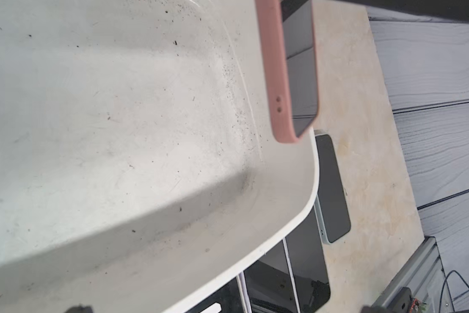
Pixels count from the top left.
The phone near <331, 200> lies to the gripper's right.
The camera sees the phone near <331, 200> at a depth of 0.421 meters.
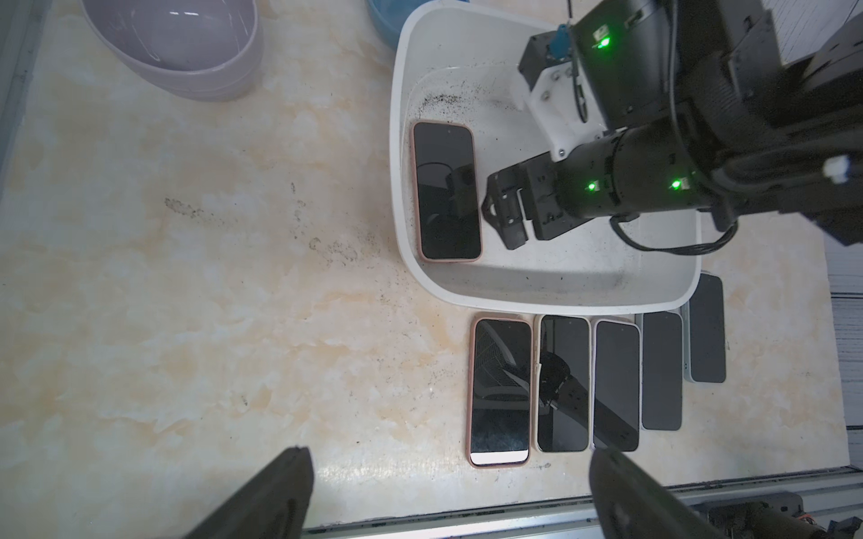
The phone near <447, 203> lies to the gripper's right.
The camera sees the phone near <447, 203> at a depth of 0.329 meters.
